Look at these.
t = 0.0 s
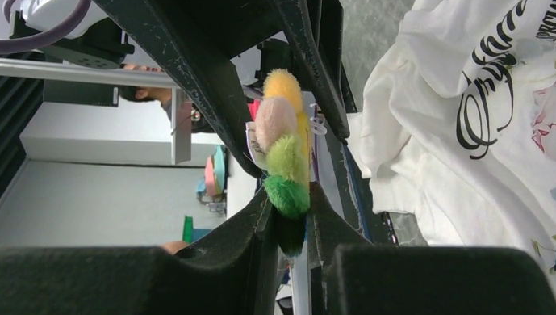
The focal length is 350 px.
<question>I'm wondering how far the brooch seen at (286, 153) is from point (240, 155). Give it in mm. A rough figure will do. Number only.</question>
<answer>51</answer>
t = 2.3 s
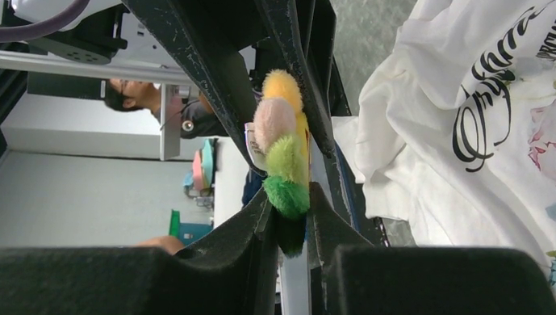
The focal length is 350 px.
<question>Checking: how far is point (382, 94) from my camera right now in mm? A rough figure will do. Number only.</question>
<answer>326</answer>
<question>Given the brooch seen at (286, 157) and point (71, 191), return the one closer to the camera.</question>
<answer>brooch seen at (286, 157)</answer>
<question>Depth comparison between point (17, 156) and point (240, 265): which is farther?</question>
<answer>point (17, 156)</answer>
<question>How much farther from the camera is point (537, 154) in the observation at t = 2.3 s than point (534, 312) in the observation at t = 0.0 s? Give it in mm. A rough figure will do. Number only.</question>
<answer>174</answer>
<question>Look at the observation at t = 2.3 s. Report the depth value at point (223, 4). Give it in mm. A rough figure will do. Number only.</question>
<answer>163</answer>
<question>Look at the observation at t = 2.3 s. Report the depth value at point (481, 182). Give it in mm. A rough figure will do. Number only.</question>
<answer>241</answer>
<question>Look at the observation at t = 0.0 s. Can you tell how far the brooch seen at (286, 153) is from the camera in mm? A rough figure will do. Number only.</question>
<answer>103</answer>
